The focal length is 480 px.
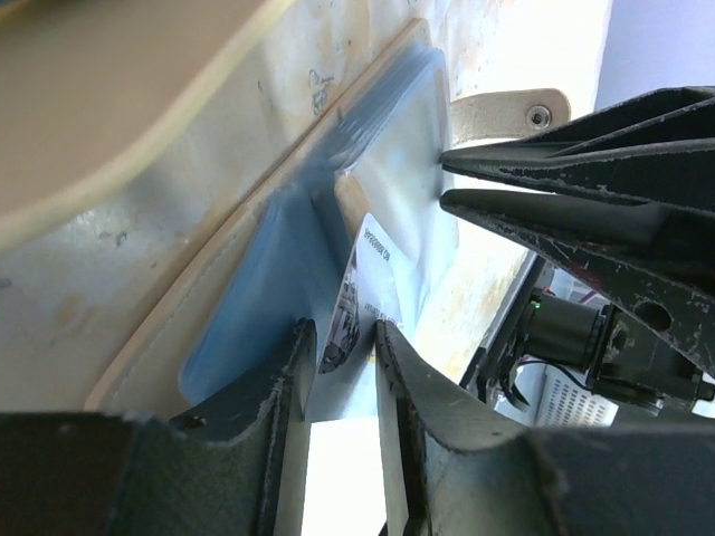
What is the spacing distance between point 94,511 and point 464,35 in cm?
21.5

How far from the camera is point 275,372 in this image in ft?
0.329

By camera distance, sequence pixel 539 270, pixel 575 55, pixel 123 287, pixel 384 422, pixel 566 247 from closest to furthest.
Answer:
1. pixel 123 287
2. pixel 384 422
3. pixel 566 247
4. pixel 575 55
5. pixel 539 270

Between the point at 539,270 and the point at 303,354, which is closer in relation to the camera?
the point at 303,354

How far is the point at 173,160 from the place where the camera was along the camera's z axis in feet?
0.325

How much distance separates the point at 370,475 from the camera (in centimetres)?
25.3

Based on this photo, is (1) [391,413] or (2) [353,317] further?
(2) [353,317]

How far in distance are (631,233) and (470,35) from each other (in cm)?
11.5

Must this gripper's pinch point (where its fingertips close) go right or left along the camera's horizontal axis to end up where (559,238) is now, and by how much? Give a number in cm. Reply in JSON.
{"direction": "right", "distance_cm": 6.5}

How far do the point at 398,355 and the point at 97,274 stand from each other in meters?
0.066

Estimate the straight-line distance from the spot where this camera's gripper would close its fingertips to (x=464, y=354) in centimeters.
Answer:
22.0

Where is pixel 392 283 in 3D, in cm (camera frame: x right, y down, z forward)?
(1.1, 0.5, 15.4)

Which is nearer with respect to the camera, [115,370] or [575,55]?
[115,370]

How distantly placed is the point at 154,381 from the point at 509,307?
37.5 cm

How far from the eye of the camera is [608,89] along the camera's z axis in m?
0.592

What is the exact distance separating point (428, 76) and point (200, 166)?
0.081 meters

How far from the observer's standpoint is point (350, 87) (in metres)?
0.145

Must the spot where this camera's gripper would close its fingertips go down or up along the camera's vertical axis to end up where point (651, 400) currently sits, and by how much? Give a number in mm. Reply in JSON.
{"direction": "down", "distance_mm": 83}

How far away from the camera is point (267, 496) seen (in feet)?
0.236

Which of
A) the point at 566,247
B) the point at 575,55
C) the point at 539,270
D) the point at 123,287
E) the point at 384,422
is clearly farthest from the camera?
the point at 539,270

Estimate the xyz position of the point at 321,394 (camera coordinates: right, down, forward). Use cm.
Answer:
(-1.0, 3.4, 13.1)

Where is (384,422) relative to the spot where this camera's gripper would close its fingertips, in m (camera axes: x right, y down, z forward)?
(0.011, 0.019, -0.029)

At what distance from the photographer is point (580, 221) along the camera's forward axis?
0.494 feet

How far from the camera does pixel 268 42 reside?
0.112 metres

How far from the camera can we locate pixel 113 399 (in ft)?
0.334

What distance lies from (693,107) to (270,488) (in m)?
0.152

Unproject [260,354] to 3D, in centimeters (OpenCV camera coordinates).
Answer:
(-2.5, 2.2, 12.3)
